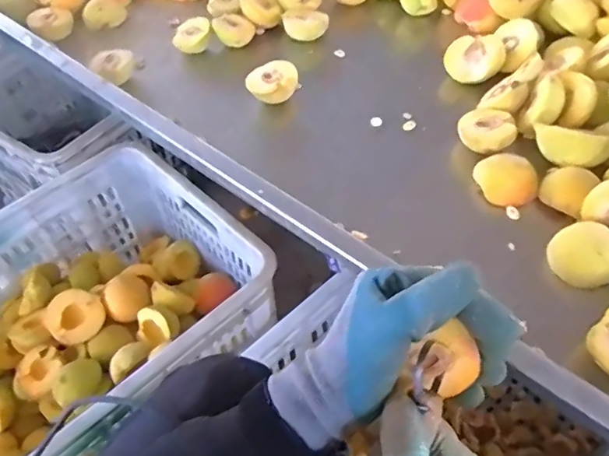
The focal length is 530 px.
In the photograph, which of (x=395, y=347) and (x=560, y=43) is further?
(x=560, y=43)

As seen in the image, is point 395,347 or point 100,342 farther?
point 100,342

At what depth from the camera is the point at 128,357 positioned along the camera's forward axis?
68.2 centimetres

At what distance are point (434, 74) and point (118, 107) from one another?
0.388 meters

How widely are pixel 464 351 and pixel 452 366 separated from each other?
0.51 inches

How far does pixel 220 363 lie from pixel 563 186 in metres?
0.353

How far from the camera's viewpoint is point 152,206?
96.9cm

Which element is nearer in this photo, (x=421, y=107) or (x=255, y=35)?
(x=421, y=107)

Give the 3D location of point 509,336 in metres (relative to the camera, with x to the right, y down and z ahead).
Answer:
(0.121, 0.064, 0.314)

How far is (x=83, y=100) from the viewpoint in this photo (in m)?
1.245

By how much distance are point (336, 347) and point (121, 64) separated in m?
0.515

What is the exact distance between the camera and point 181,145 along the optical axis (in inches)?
21.62

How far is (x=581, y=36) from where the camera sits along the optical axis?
64.5cm

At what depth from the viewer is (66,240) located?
826 mm

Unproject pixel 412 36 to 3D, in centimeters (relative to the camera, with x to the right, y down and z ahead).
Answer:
(15.2, -27.0, 75.2)

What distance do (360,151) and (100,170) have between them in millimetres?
431

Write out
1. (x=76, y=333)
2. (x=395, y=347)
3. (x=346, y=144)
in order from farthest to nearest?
(x=76, y=333) > (x=346, y=144) > (x=395, y=347)

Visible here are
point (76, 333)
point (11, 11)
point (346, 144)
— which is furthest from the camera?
point (11, 11)

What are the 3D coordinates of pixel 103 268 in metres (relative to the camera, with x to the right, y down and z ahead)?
(-0.307, 0.062, 0.811)

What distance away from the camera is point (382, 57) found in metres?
0.703

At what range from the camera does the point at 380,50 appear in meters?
0.721

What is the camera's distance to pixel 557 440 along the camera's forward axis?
2.315ft

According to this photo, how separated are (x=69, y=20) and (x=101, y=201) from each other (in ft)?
0.880
